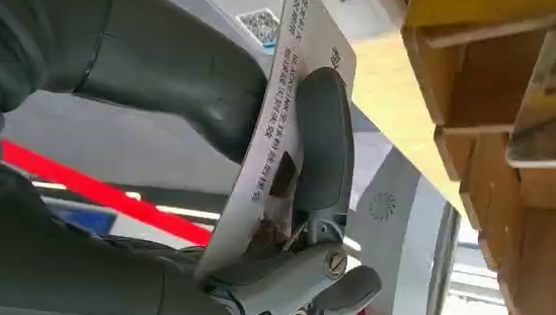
Operator: Farther one, the point at (348, 30) or the point at (500, 48)?
Robot: the point at (348, 30)
Operator: Depth estimate for the point at (552, 172), please.
Robot: 18.0 cm
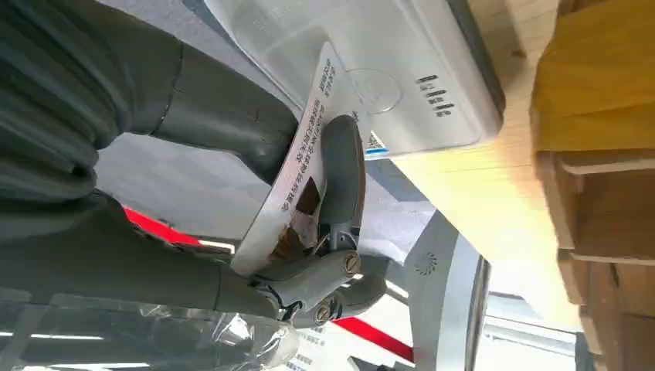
Operator: Depth estimate for the white card reader @ (371, 69), please.
Robot: 13.1 cm
